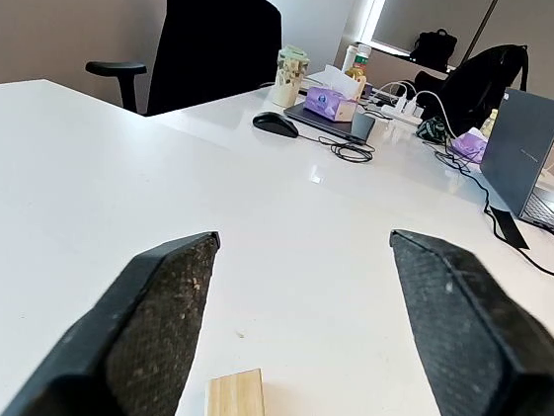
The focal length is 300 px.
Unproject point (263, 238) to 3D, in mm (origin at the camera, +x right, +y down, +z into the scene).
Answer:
(-15, 36, 346)

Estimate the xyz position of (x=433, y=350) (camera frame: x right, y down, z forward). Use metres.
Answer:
(0.037, 0.034, 0.068)

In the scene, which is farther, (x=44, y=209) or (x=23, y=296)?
(x=44, y=209)

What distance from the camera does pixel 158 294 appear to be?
0.215 ft

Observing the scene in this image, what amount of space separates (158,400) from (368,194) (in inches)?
19.76

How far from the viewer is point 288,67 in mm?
808

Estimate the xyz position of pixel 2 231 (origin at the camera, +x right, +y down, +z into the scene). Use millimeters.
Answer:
(-232, 21, 270)

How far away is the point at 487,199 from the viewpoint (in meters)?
0.658

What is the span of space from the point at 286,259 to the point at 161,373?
0.263 metres

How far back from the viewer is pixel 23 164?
1.168 feet

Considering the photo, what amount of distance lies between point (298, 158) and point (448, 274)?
528mm

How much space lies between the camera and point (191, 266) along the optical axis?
0.083 metres

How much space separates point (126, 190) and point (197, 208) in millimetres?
81

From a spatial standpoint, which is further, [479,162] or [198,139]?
[479,162]

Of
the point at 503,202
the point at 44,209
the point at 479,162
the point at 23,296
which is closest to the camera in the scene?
the point at 23,296

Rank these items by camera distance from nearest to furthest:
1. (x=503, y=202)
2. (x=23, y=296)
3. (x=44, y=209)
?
(x=23, y=296)
(x=44, y=209)
(x=503, y=202)

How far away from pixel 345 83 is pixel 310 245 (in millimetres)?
603

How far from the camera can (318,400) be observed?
20.3 cm

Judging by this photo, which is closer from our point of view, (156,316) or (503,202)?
(156,316)

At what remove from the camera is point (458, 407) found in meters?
0.057

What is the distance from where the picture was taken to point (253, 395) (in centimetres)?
17.5

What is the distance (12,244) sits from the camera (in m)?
0.261

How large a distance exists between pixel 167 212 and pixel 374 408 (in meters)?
0.273
